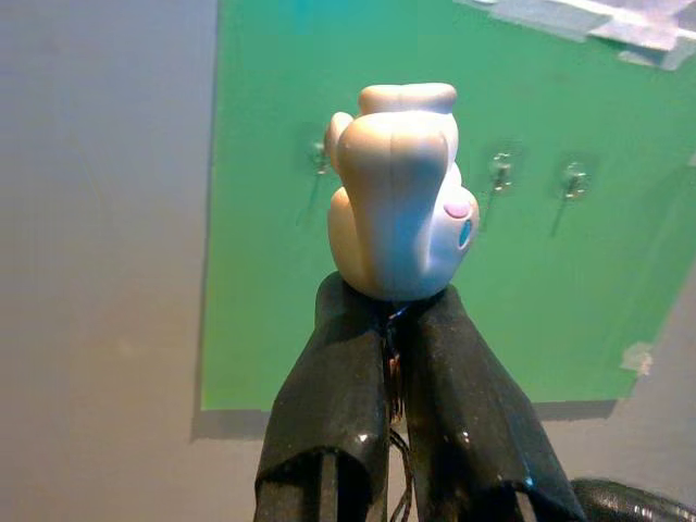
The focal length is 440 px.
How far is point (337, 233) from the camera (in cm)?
7.7
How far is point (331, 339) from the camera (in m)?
0.071
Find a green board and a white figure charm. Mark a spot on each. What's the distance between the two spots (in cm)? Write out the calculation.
Green board: pixel (266, 220), depth ≈ 39.9 cm
White figure charm: pixel (402, 212), depth ≈ 6.9 cm
Offset in the image plane ≈ 9.0 cm
Depth offset = 39.9 - 6.9 = 33.0 cm
Distance = √(offset in the image plane² + depth offset²) = √(9.0² + 33.0²) = 34.2 cm
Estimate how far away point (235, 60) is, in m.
0.330
